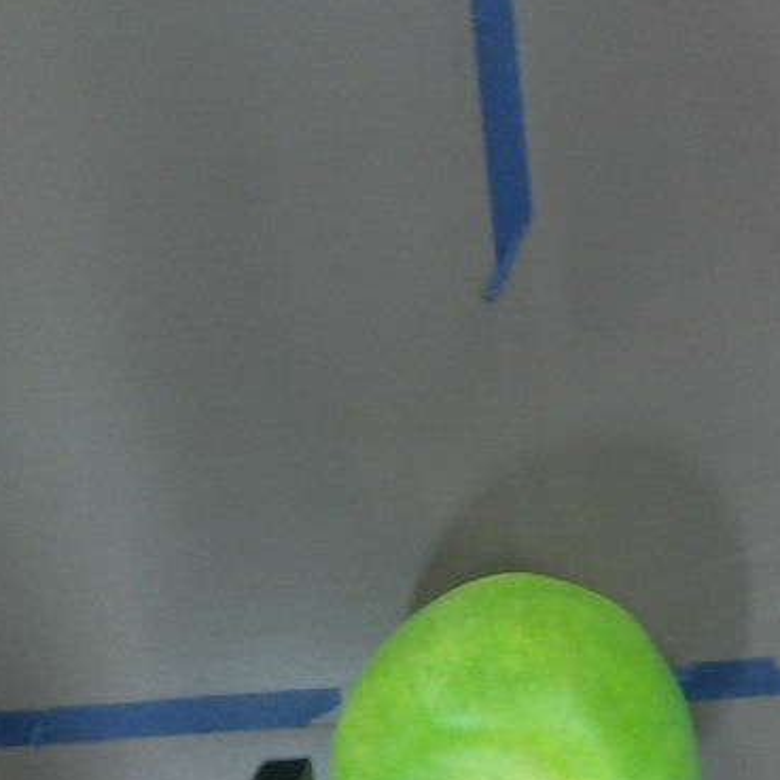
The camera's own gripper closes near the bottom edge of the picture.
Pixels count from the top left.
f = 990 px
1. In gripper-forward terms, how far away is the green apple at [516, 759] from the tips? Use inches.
0.7
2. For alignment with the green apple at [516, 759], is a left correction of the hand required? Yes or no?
Yes
